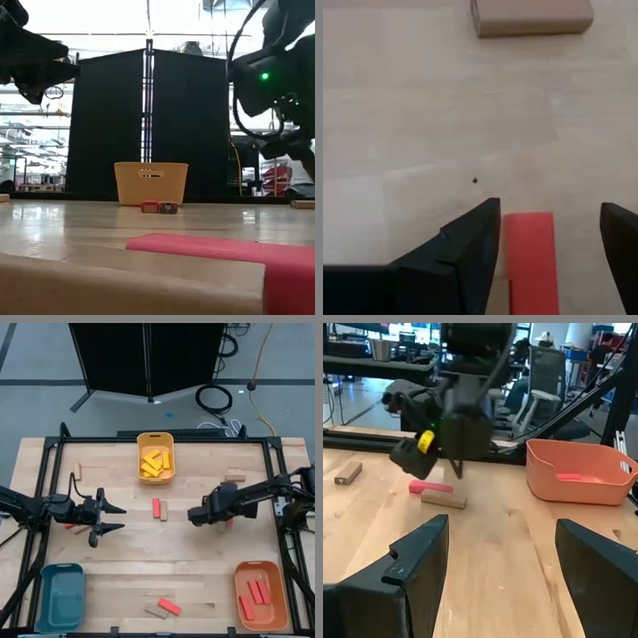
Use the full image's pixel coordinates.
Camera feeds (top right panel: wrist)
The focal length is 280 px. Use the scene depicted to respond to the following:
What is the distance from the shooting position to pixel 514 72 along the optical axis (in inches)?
7.04

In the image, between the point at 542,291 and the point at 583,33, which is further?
the point at 583,33

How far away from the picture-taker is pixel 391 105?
6.54 inches

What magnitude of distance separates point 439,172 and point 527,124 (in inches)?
2.31

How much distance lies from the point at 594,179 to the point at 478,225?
112 millimetres

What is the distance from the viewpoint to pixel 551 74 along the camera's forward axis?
0.181 m

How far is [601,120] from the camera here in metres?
0.177

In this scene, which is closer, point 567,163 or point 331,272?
point 331,272

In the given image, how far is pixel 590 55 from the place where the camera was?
0.188 meters

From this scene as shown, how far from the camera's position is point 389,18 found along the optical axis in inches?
7.04

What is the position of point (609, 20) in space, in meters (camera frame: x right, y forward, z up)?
(0.095, 0.197, 0.101)

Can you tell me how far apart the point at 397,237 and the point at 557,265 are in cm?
8.6

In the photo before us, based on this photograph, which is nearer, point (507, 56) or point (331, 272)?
point (331, 272)

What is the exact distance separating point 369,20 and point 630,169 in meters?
0.183

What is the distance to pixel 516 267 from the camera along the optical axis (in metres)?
0.139

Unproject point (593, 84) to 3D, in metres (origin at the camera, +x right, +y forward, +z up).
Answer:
(0.076, 0.183, 0.049)

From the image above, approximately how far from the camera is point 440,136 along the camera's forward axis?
16.4 cm

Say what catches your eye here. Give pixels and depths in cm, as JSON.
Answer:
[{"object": "tan block", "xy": [531, 14], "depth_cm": 17.8}]
